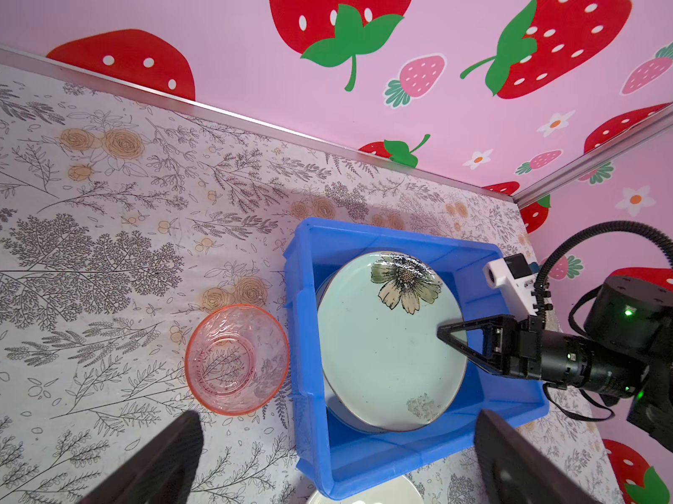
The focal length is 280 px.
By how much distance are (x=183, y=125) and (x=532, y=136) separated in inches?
26.14

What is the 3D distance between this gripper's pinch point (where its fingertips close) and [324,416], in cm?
16.9

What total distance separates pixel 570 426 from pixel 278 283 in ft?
2.153

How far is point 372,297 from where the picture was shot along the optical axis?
1.198ft

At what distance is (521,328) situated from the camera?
325mm

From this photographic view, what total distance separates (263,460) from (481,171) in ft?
2.316

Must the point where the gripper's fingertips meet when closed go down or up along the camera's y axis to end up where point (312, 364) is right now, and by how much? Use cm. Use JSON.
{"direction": "down", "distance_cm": 4.1}

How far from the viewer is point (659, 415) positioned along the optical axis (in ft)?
0.850

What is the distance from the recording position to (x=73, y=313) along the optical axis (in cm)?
26.7

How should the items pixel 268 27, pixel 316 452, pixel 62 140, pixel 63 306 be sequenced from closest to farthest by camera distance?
pixel 316 452
pixel 63 306
pixel 62 140
pixel 268 27

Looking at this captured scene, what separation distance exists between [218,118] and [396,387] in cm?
42.5

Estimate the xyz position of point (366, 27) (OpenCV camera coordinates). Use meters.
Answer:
(0.039, -0.270, 0.375)

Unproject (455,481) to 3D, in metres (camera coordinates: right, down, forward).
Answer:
(0.170, 0.308, 0.388)

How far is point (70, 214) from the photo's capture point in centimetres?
29.4

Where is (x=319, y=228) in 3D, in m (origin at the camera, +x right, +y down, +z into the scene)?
(-0.019, -0.023, 0.316)

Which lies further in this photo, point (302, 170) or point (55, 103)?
point (302, 170)

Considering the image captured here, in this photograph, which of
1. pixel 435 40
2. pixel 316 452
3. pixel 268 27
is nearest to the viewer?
pixel 316 452

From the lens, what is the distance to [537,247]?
0.793m

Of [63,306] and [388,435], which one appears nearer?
[63,306]

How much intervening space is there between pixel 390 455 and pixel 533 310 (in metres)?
0.234

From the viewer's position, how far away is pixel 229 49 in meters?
0.375

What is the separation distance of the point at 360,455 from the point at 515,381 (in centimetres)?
28.7

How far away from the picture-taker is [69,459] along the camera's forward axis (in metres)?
0.230

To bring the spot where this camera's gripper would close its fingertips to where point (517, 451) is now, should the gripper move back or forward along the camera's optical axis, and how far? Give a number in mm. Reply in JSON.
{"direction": "back", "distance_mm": 22}

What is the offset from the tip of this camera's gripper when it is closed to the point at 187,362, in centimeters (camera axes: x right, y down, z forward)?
(-11.5, 2.5, 12.4)

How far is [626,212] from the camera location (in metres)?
0.635

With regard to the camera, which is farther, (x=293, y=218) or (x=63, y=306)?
(x=293, y=218)
